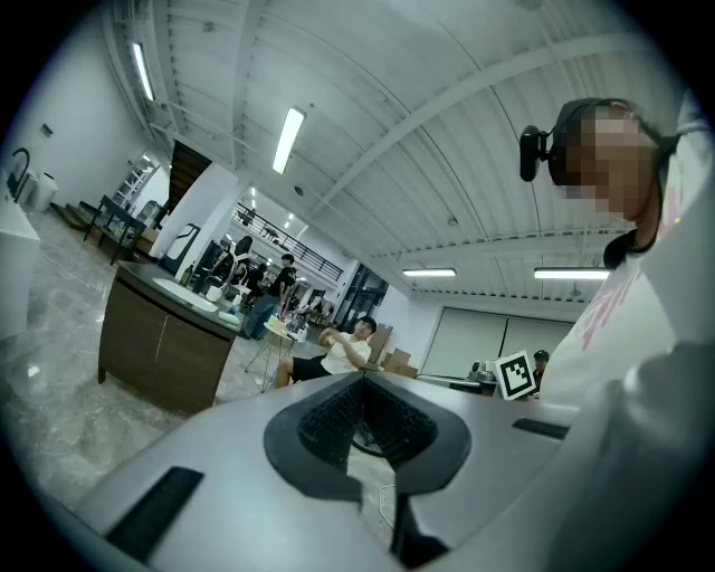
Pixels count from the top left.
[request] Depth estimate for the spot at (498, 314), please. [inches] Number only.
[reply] 129.1
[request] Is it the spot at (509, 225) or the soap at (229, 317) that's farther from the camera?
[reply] spot at (509, 225)
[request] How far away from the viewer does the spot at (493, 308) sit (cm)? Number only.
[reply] 324.0
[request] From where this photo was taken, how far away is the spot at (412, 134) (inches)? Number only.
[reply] 49.6
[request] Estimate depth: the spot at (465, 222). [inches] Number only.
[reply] 77.9
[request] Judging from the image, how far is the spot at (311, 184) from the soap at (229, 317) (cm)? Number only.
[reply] 267.7
